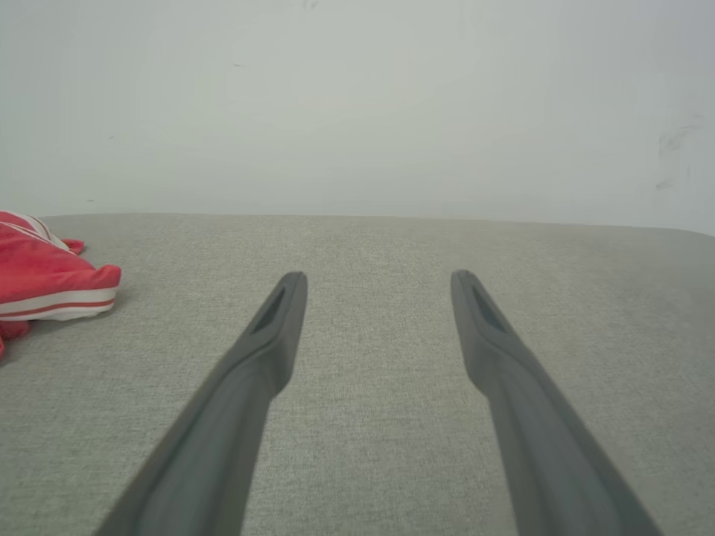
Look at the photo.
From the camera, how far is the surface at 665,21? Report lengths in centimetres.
55.6 cm
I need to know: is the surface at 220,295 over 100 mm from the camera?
yes
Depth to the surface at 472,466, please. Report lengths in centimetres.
20.4 cm
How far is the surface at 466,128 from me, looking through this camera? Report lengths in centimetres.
63.0 cm
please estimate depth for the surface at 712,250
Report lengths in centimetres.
47.8 cm
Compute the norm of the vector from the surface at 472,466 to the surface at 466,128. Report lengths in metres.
0.575 m
